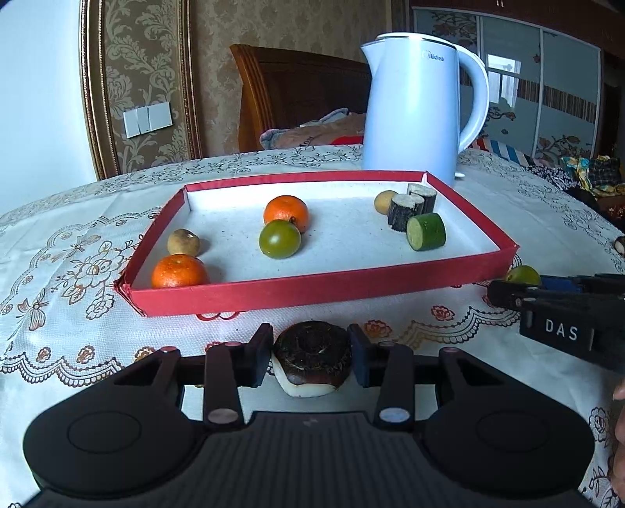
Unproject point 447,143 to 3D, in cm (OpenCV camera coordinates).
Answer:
(20.0, -16.8, 36.4)

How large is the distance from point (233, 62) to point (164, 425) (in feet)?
4.430

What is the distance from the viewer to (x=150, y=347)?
0.578 ft

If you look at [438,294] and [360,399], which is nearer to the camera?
[360,399]

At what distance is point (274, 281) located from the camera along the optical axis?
0.615 feet

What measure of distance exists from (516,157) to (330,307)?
1984 mm

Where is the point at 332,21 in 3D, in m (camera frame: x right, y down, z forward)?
(0.155, -1.537, 1.414)

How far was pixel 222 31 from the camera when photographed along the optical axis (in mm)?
905

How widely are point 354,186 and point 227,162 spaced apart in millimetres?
299

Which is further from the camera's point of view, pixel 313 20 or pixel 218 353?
pixel 313 20

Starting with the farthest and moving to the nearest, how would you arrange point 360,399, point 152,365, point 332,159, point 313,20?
point 313,20 → point 332,159 → point 360,399 → point 152,365

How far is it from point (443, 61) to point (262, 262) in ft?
1.152

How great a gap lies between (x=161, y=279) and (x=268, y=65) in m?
1.261

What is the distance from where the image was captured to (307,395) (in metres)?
0.125

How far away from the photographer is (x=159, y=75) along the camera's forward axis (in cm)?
75.5

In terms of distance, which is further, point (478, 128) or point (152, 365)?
point (478, 128)

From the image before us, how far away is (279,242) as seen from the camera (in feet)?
0.796

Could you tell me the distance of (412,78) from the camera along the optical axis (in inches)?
12.52

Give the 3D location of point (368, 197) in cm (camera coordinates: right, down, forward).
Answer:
(7.6, -8.0, 36.0)

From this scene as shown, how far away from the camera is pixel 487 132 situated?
2.786 metres

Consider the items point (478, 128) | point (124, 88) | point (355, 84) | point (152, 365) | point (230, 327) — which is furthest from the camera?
point (355, 84)

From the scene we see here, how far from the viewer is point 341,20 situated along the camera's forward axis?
4.858 ft

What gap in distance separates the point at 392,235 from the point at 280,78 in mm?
1201
